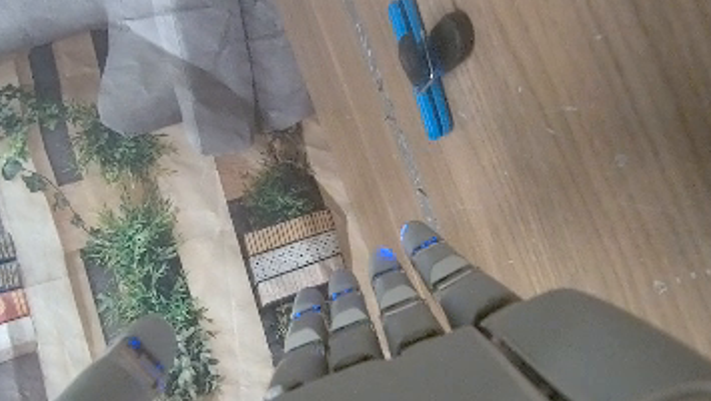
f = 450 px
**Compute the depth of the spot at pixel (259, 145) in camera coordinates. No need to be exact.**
The estimated depth of the spot at pixel (259, 145) from the camera is 59 centimetres.

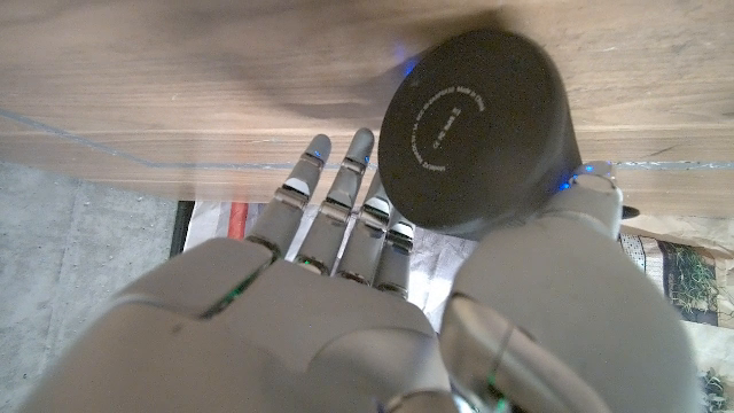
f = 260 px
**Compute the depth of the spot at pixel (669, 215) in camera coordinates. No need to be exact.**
The estimated depth of the spot at pixel (669, 215) from the camera is 44 centimetres.

